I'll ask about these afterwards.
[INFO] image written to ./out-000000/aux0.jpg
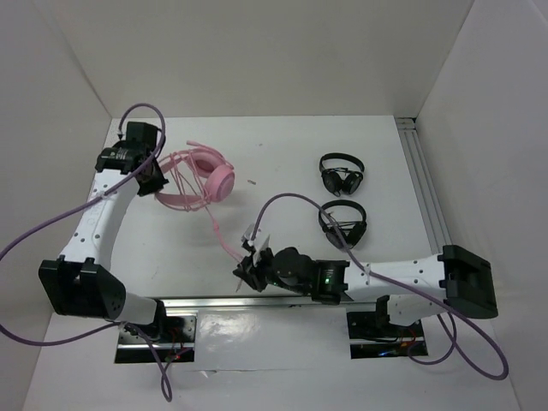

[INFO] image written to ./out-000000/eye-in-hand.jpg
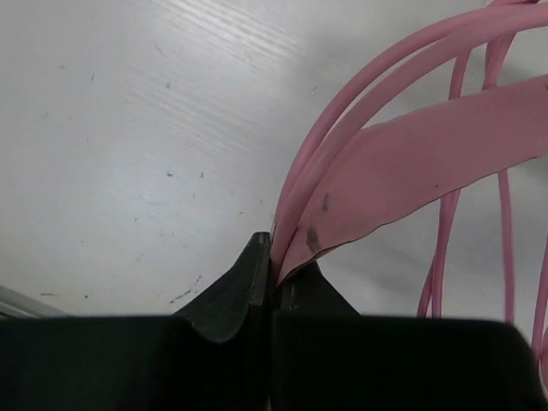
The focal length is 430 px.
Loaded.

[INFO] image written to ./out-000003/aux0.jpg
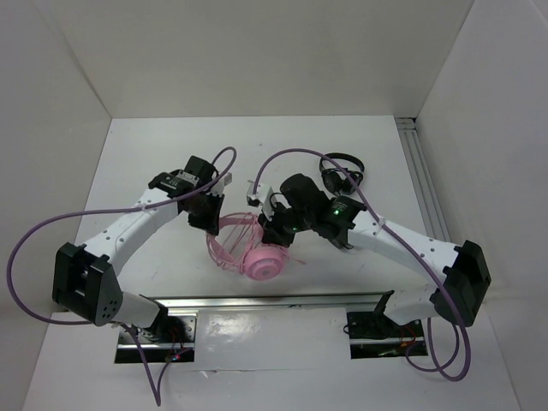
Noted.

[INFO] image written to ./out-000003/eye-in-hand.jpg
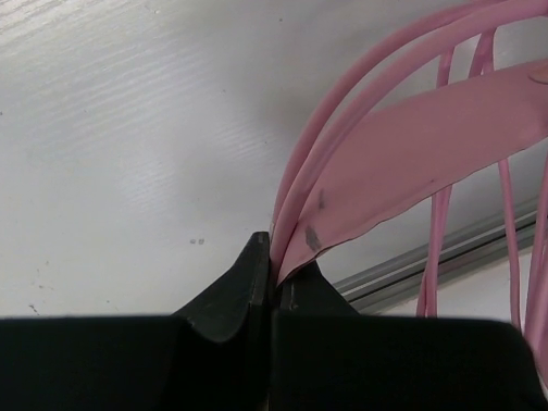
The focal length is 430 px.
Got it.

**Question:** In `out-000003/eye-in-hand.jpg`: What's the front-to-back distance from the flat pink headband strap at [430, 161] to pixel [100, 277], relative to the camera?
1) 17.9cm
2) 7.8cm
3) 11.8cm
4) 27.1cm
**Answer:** 1)

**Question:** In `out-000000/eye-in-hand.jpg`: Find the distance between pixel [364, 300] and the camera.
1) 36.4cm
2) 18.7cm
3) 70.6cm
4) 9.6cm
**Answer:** 1)

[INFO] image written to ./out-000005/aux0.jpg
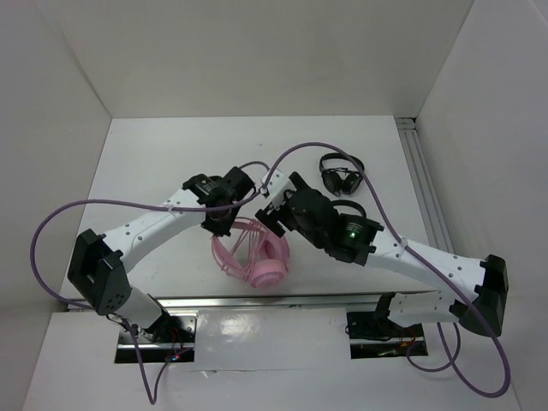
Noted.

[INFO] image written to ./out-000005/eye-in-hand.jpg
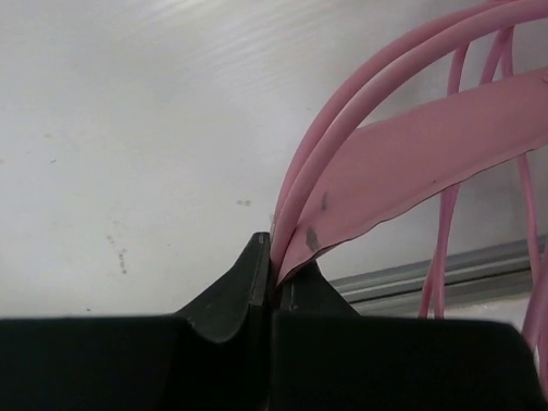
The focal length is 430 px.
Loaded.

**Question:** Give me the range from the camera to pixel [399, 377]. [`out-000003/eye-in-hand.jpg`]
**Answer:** 3.1cm

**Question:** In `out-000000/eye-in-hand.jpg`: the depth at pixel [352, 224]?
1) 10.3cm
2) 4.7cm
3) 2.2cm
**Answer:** 1)

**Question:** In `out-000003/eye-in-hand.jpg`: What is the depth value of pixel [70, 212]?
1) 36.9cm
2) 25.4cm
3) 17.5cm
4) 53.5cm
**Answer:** 2)

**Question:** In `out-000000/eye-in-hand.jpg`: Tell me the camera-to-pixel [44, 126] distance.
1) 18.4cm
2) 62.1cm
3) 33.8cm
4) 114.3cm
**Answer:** 3)

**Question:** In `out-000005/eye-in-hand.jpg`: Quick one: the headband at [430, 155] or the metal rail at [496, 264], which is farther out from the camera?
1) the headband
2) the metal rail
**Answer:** 2)

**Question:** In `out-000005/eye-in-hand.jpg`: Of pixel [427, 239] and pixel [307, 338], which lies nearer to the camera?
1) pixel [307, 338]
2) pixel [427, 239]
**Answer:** 1)

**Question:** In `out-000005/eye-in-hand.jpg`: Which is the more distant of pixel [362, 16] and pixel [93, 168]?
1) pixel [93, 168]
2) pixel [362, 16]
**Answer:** 1)

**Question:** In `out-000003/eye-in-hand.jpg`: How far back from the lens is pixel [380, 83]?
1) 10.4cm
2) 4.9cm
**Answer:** 1)

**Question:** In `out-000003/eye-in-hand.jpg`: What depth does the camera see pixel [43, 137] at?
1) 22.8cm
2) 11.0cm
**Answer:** 1)

